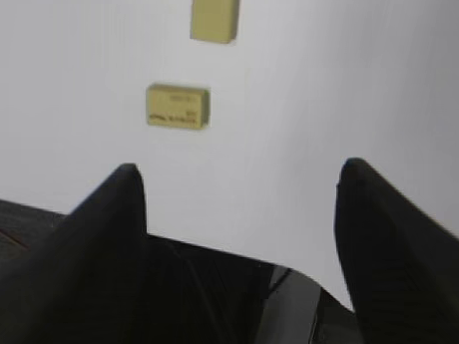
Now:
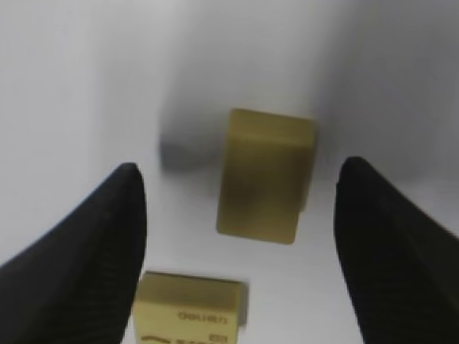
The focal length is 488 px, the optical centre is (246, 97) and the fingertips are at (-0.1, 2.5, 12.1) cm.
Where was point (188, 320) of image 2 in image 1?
[175, 101]
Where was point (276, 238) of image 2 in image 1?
[221, 41]
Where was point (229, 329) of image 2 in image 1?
[197, 106]
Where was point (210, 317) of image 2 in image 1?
[186, 98]
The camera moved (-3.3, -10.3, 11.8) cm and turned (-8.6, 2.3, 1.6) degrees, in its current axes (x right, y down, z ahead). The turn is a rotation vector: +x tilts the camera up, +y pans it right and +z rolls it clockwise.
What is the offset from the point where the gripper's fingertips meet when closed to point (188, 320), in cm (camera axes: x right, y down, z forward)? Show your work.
Match in image 1: (175, 101)
Lens distortion: small
Without the rotation = (175, 101) rotated by (8.6, -2.3, -1.6) degrees = (153, 29)
Shift in y = 29 - 320 = -291 px
Pixels from centre = 29 - 97 = -68 px
Depth = (focal length * move down - pixels from centre * move ahead) / shift = (488 * (-10.3) - (-68) * 11.8) / (-291) = (-5026.4 - (-802.4)) / (-291) = -4224 / (-291) = 14.5 cm
Right of the camera = (x - centre x) * depth / focal length = (188 - 246) * 14.5 / 488 = -1.7 cm
Down from the camera = (y - centre y) * depth / focal length = (320 - 97) * 14.5 / 488 = 6.6 cm
Offset = (right, down, depth) - fingertips = (-1.7, 6.6, 14.5) - (-0.1, 2.5, 12.1) = (-1.6, 4.1, 2.4) cm
Between the fingers? no
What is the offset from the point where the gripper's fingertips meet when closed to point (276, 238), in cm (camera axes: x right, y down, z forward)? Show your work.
Match in image 1: (221, 41)
Lens distortion: small
Without the rotation = (221, 41) rotated by (8.6, -2.3, -1.6) degrees = (198, -34)
Shift in y = -34 - 238 = -272 px
Pixels from centre = -34 - 97 = -131 px
Depth = (focal length * move down - pixels from centre * move ahead) / shift = (488 * (-10.3) - (-131) * 11.8) / (-272) = (-5026.4 - (-1545.8)) / (-272) = -3480.6 / (-272) = 12.8 cm
Right of the camera = (x - centre x) * depth / focal length = (276 - 246) * 12.8 / 488 = 0.8 cm
Down from the camera = (y - centre y) * depth / focal length = (238 - 97) * 12.8 / 488 = 3.7 cm
Offset = (right, down, depth) - fingertips = (0.8, 3.7, 12.8) - (-0.1, 2.5, 12.1) = (0.9, 1.2, 0.7) cm
Between the fingers? maybe
